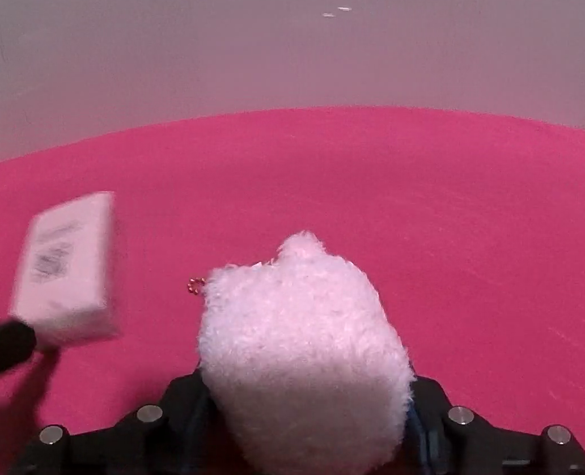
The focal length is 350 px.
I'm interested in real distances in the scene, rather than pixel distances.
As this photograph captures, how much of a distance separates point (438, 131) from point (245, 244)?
16.4 cm

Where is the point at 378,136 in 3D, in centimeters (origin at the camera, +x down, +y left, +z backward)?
(-6.9, -5.9, -22.7)

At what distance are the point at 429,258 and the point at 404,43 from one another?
0.16 metres

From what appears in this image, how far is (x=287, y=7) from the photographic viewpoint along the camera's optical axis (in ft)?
0.65

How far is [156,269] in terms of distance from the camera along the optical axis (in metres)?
0.16

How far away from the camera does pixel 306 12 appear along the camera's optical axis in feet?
0.66

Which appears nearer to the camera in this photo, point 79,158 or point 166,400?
point 166,400

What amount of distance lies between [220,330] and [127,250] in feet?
0.35

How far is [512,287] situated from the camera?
0.459 ft

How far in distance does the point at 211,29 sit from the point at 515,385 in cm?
27.0

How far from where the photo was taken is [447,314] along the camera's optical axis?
5.30 inches

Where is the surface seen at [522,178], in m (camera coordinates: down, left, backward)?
(-0.041, -0.151, -0.192)

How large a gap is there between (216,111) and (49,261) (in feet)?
0.57

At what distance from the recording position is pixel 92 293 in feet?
0.40

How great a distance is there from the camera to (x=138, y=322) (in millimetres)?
143

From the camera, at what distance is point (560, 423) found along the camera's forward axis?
94 mm

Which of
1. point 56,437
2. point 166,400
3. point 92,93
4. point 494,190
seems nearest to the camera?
point 56,437

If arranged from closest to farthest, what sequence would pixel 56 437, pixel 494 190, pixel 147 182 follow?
pixel 56 437
pixel 494 190
pixel 147 182

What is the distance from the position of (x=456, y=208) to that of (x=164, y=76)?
223mm

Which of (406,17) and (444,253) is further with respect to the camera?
(406,17)

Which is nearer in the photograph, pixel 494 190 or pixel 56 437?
pixel 56 437

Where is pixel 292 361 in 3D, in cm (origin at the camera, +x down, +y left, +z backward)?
(3.1, 0.0, -8.5)

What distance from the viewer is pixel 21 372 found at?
12.5cm
